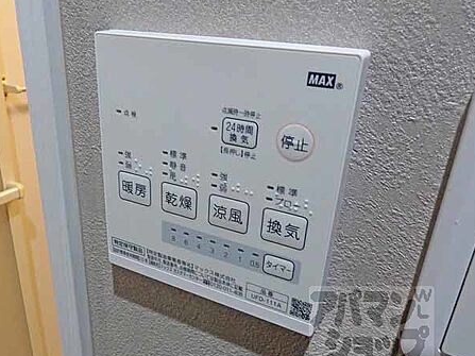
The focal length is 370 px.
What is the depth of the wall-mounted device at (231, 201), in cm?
17.3
